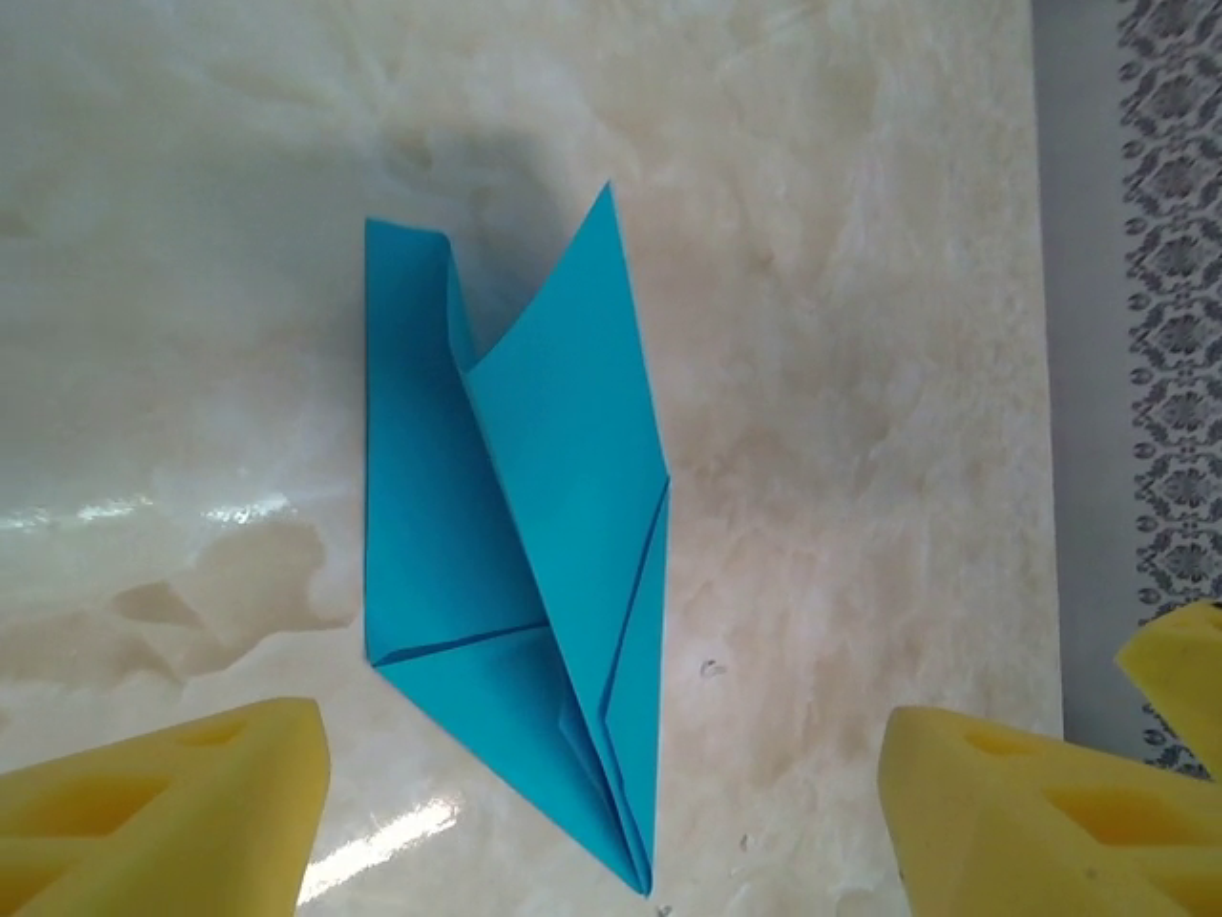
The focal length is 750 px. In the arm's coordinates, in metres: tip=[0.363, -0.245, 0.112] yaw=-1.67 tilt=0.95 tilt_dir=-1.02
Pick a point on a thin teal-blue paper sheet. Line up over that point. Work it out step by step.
Thin teal-blue paper sheet: at (464, 444)
Spot straight below the gripper: (275, 643)
Error right in the picture ≈ 0.045 m
Error up in the picture ≈ 0.045 m
Picture right, in the arm's axes = (cos(yaw), sin(yaw)) = (cos(-1.67), sin(-1.67)) = (-0.099, -0.995)
Picture up, in the arm's axes = (-sin(yaw), cos(yaw)) = (0.995, -0.099)
Move = error right × picture right + error up × picture up = 0.045 × (-0.099, -0.995) + 0.045 × (0.995, -0.099) = (0.040, -0.049) m
New position = tip + move = (0.363, -0.245) + (0.040, -0.049) = (0.403, -0.294) m
Distance to move = √(0.040² + (-0.049)²) = 0.063 m
Lined up before moving (within 0.02 m)? 0.063 ≥ 0.02, so no
